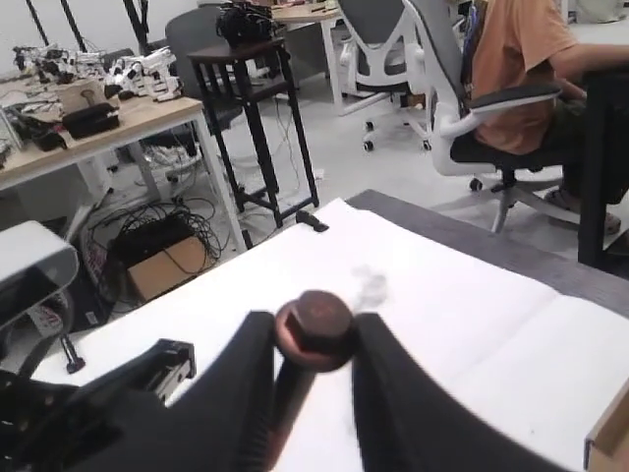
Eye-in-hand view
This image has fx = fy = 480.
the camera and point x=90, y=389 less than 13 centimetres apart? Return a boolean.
False

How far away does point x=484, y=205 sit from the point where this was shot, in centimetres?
222.6 centimetres

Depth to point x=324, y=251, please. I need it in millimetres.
759 millimetres

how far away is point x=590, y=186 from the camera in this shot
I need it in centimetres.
141.1 centimetres

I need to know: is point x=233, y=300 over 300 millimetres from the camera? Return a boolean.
True

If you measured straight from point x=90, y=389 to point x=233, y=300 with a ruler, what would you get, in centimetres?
49.6 centimetres

